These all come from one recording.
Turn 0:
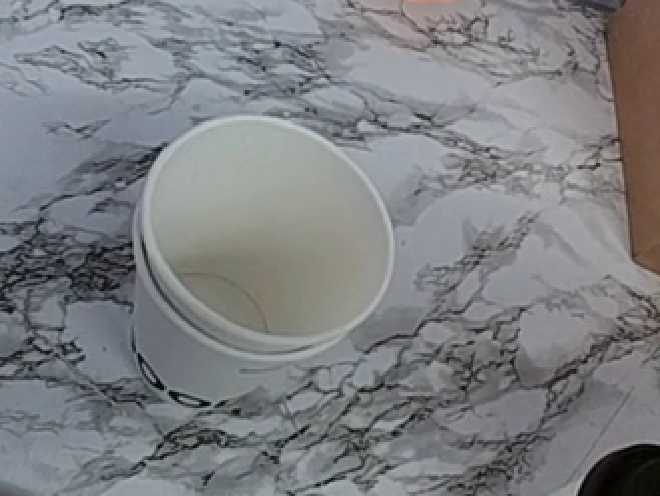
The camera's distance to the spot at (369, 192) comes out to 247 millimetres.
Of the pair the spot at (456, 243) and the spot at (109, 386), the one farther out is the spot at (456, 243).
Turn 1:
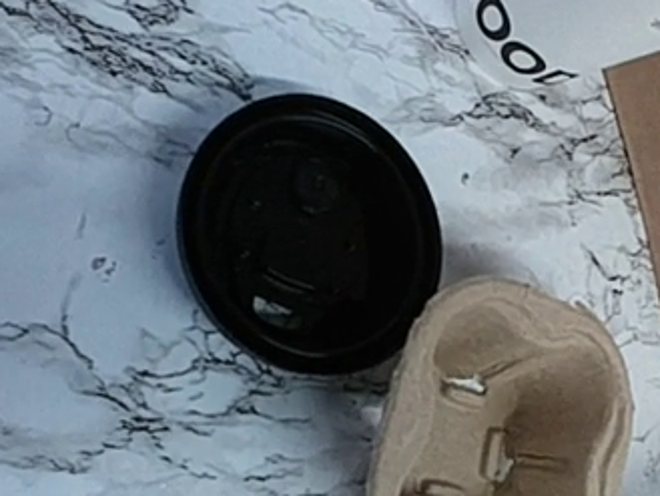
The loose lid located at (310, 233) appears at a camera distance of 226 millimetres.
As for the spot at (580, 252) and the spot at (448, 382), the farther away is the spot at (580, 252).
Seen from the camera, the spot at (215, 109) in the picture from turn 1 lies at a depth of 224 millimetres.
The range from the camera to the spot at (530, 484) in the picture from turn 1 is 234 millimetres.
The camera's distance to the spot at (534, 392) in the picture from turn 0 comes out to 392 millimetres.
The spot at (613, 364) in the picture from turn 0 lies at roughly 429 millimetres from the camera.
